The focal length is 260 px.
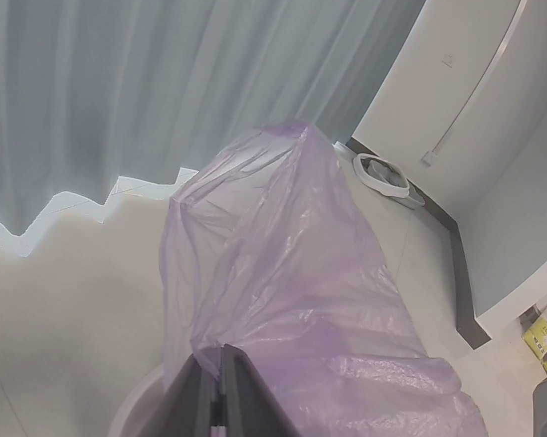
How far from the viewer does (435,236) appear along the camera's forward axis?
1639mm

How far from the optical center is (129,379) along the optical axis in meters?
0.352

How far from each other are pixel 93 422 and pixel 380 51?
190.2cm

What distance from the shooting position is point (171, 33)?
1.467 ft

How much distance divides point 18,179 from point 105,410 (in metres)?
0.439

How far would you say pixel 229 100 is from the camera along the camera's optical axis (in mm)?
709

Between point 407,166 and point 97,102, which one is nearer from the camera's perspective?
point 97,102

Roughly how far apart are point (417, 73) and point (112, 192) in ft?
7.002

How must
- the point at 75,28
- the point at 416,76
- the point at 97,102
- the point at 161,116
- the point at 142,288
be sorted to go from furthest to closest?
the point at 416,76 → the point at 161,116 → the point at 142,288 → the point at 97,102 → the point at 75,28

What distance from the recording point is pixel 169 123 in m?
0.591

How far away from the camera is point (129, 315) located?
43.3 cm

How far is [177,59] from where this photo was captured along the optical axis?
0.491 m

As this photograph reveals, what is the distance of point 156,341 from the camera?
428mm

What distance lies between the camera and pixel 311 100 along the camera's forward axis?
108.7cm

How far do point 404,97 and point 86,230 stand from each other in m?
2.178

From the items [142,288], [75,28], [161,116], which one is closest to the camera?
[75,28]

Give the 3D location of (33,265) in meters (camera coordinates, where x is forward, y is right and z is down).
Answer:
(0.380, -0.484, 0.102)

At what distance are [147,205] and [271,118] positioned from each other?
0.557m

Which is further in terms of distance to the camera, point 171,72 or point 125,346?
point 171,72

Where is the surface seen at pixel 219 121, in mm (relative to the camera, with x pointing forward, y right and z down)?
(745, -157, -297)

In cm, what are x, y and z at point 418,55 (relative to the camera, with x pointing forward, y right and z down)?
(165.5, 112.7, -117.2)

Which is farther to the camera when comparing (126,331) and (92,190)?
(92,190)

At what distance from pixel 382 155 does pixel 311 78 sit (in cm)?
129.6
